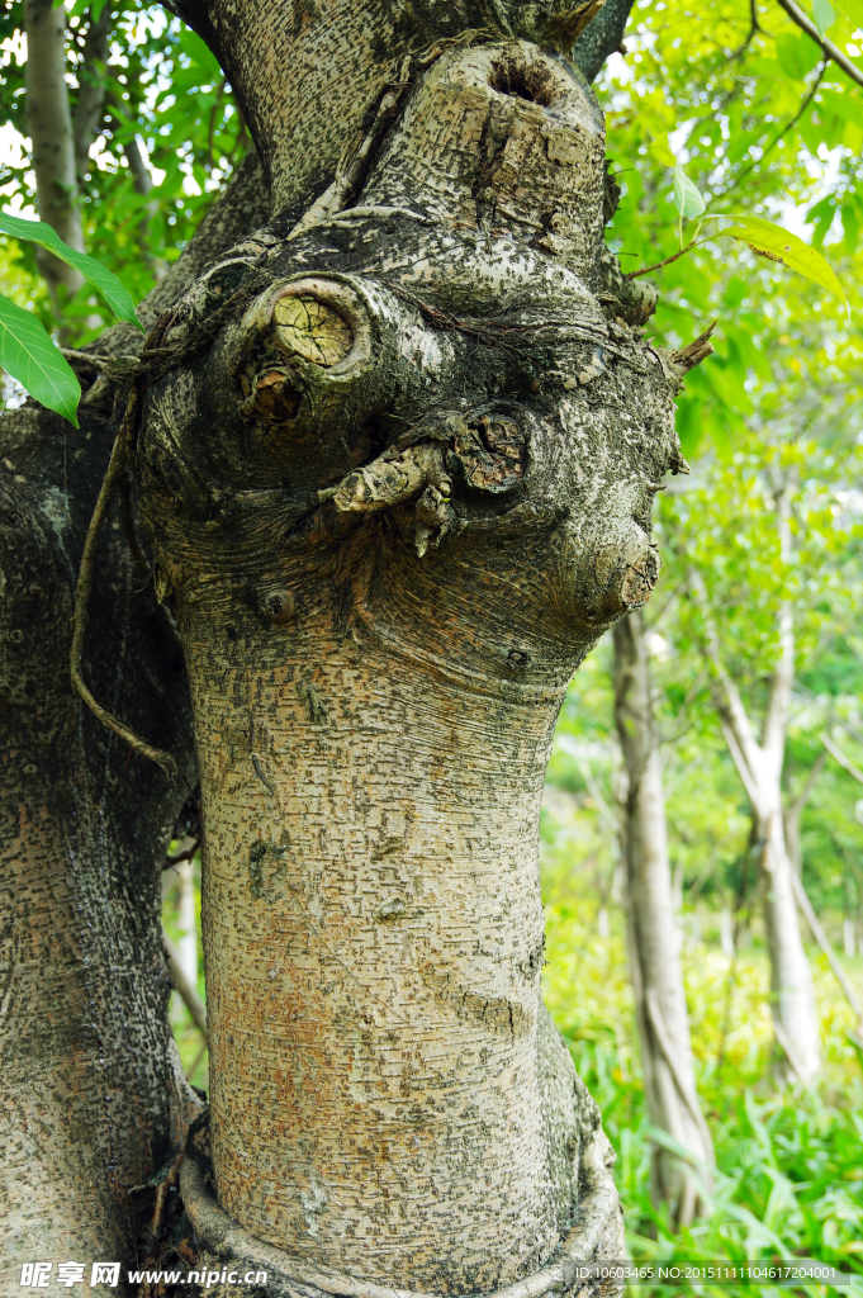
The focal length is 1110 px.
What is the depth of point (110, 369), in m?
1.05
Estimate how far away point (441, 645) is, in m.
0.85
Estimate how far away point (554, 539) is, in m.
0.83
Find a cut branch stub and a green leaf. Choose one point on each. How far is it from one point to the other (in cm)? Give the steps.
Cut branch stub: at (503, 151), depth ≈ 91.8 cm
Green leaf: at (785, 250), depth ≈ 88.7 cm
Offset in the image plane ≈ 24.0 cm
Depth offset = 91.8 - 88.7 = 3.1 cm
Straight-line distance = √(offset in the image plane² + depth offset²) = √(24.0² + 3.1²) = 24.2 cm
